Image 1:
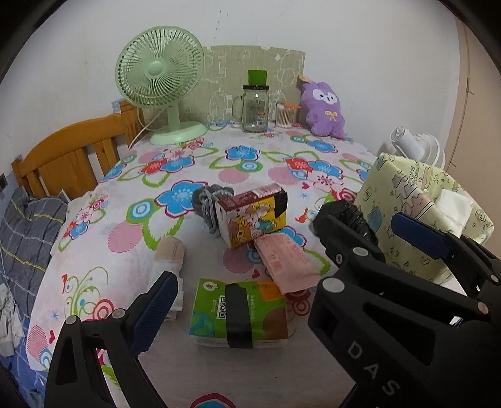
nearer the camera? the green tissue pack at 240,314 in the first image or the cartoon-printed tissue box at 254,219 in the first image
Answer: The green tissue pack
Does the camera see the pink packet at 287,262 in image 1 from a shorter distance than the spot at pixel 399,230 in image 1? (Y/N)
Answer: N
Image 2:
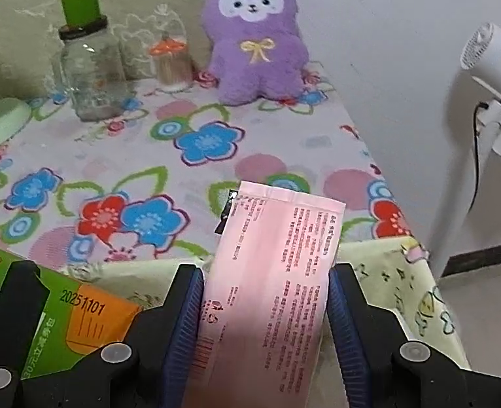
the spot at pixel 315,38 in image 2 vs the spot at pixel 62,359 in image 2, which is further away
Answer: The spot at pixel 315,38 in image 2
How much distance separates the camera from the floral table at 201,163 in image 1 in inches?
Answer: Approximately 14.3 in
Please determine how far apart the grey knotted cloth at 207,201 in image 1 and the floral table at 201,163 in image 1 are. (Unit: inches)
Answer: Approximately 7.2 in
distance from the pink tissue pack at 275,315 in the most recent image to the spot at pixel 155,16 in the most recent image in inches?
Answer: Approximately 24.0 in
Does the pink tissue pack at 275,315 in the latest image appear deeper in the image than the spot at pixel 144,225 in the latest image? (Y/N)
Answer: N
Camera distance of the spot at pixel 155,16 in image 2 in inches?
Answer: Approximately 23.5 in
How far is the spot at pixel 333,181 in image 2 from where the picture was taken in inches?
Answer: Approximately 15.9 in
